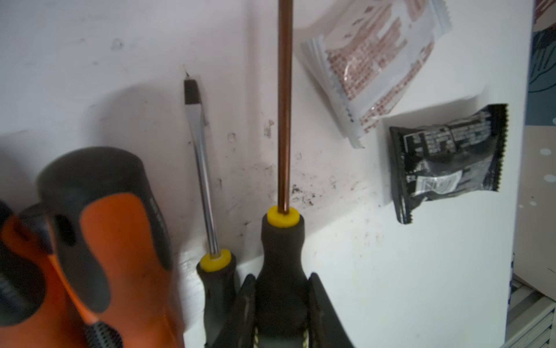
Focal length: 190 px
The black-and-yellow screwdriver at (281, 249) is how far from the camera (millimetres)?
Maybe 75 millimetres.
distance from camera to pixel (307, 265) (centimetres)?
About 12.0 centimetres from the camera.
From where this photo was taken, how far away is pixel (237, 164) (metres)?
0.093 metres, roughly.
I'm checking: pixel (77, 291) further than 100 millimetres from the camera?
no
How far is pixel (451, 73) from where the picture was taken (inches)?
Pixel (451, 73) sits about 4.6 inches away.
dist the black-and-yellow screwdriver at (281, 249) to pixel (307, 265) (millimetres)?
Estimated: 54 millimetres.
